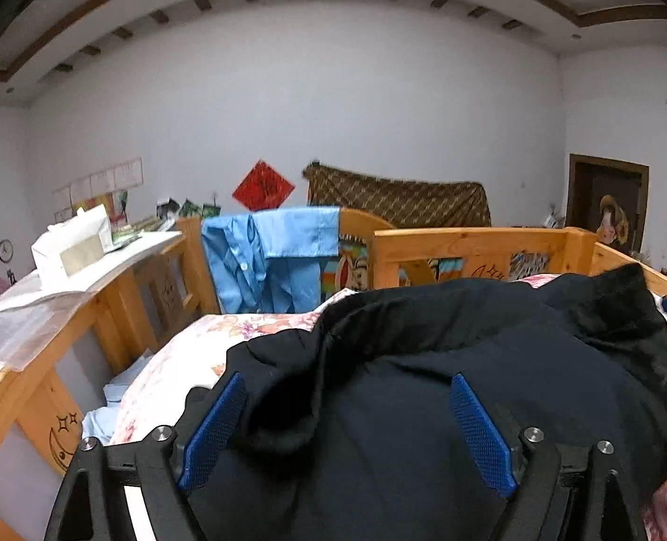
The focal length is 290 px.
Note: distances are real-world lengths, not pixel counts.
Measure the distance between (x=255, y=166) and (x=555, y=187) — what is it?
276.3cm

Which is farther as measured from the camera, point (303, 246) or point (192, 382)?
point (303, 246)

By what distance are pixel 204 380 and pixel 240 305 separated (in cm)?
59.3

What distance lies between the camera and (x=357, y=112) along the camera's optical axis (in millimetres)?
1856

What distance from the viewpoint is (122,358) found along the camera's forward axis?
1.448 feet

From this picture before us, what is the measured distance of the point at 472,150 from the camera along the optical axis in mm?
2001

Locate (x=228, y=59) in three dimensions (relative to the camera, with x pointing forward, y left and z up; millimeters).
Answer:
(1603, 793, 1585)

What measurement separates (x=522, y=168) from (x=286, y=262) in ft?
7.783

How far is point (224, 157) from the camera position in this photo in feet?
6.095

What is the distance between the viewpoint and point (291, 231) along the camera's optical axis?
85.9 cm

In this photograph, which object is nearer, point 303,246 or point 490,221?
point 303,246

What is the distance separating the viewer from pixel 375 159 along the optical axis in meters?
1.986

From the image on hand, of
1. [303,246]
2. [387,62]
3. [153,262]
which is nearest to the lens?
[153,262]

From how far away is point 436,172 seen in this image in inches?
80.70

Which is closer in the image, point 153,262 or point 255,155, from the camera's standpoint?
point 153,262

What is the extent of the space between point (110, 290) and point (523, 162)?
286.9cm

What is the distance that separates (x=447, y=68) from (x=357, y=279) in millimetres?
1935

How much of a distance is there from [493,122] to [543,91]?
86.1 cm

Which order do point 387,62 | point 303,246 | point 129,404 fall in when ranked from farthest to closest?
point 387,62
point 303,246
point 129,404

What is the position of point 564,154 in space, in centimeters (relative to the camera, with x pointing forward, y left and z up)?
(203.3, -232.2, 125.1)

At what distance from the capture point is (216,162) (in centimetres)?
186.0

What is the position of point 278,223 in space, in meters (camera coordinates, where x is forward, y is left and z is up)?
(0.856, 0.166, 0.144)

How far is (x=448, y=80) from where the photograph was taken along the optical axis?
5.889 feet
